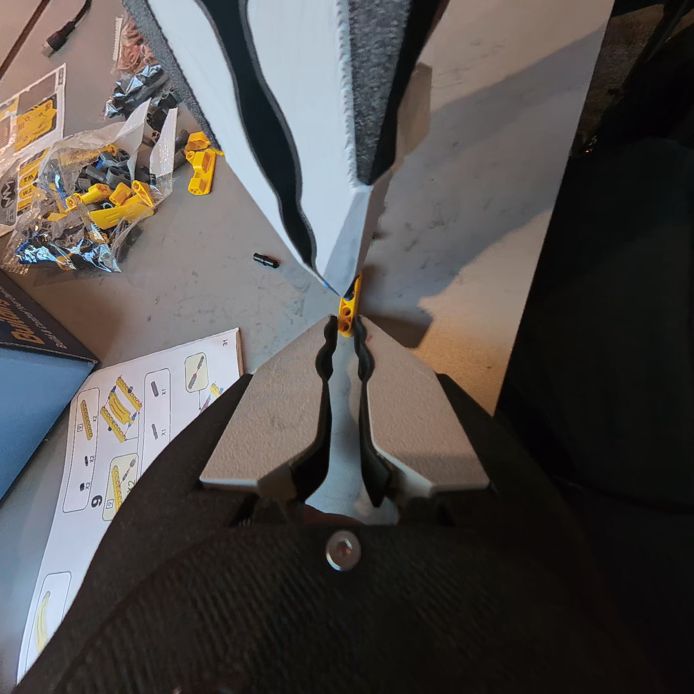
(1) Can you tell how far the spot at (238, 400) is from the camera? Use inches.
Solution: I'd estimate 3.3 in.
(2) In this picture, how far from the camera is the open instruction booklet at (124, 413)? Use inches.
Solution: Maybe 7.0 in.
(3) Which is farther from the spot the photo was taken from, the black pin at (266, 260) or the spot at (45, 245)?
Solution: The spot at (45, 245), I'd say.
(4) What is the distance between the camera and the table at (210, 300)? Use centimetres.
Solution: The camera is 18.4 cm from the table at (210, 300).
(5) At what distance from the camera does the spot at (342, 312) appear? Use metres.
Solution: Around 0.152 m.
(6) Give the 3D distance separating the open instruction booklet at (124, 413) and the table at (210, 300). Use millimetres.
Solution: Roughly 86 mm.
